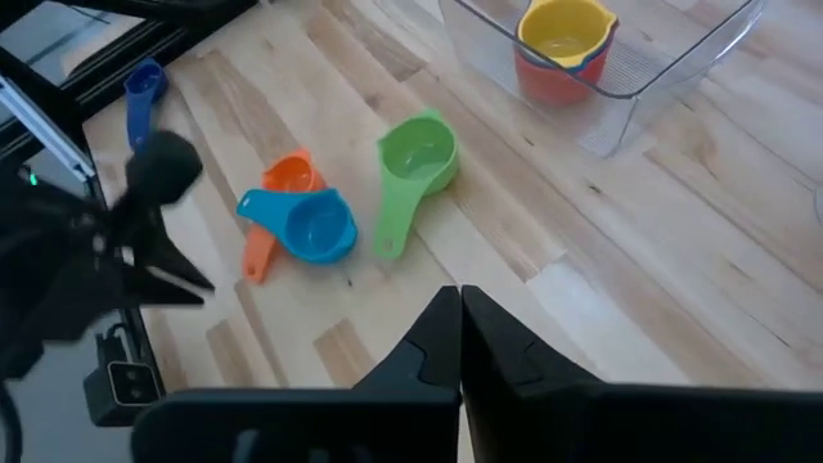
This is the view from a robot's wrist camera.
claw tip to the green cup at pixel <418, 147> distance	321 mm
